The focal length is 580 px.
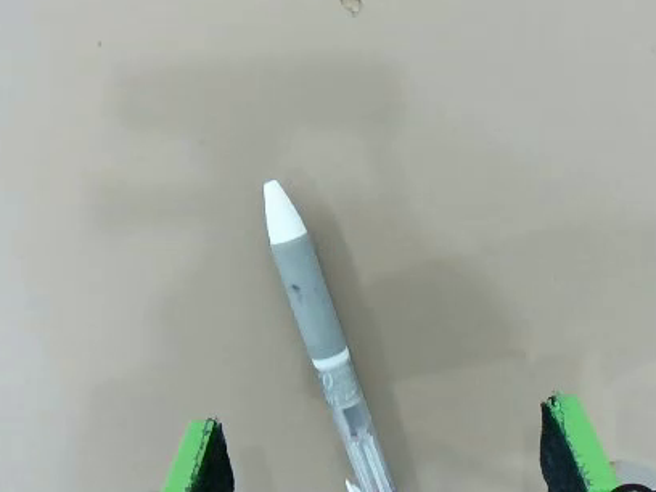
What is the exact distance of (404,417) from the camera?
17.5 cm

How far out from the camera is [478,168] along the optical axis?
0.157 metres

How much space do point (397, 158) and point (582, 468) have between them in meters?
0.093

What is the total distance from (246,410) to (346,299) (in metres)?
0.049

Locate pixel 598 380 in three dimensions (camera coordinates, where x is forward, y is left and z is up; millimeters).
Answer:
(167, -86, -42)

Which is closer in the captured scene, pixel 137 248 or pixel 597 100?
pixel 597 100

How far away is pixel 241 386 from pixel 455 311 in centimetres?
7.0

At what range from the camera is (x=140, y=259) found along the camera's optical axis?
0.560 ft

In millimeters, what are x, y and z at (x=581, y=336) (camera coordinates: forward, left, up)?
(165, -77, -28)

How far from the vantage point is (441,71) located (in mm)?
152

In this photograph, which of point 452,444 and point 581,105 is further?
point 452,444

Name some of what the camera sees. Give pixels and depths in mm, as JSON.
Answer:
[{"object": "pen", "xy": [328, 370], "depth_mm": 163}]

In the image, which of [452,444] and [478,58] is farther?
[452,444]

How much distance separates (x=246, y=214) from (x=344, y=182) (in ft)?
0.096

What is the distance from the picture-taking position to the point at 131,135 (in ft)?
0.534

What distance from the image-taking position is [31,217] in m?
0.171

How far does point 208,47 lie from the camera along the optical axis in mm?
156

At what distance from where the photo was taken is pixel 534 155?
6.08 inches
